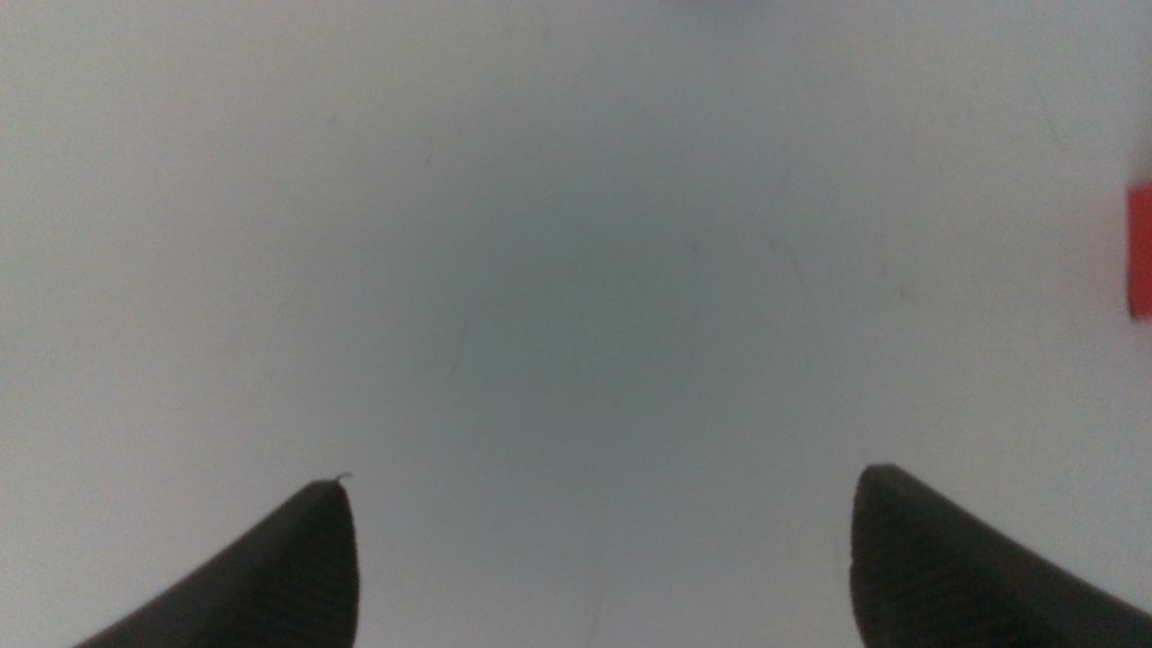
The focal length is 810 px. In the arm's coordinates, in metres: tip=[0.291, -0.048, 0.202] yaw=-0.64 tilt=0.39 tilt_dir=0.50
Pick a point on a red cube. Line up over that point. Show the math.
Red cube: pixel (1142, 252)
Where the gripper would land: (508, 403)
Error right in the image ≈ 0.251 m
Error up in the image ≈ 0.050 m
Image right, in the arm's axes = (cos(yaw), sin(yaw)) = (cos(-0.64), sin(-0.64)) = (0.802, -0.597)
Image up, in the arm's axes = (-sin(yaw), cos(yaw)) = (0.597, 0.802)
Move = error right × image right + error up × image up = 0.251 × (0.802, -0.597) + 0.050 × (0.597, 0.802) = (0.231, -0.110) m
New position = tip + move = (0.291, -0.048) + (0.231, -0.110) = (0.522, -0.158) m
Distance to move = √(0.231² + (-0.110)²) = 0.256 m
Lined up before moving (within 0.02 m)? 0.256 ≥ 0.02, so no
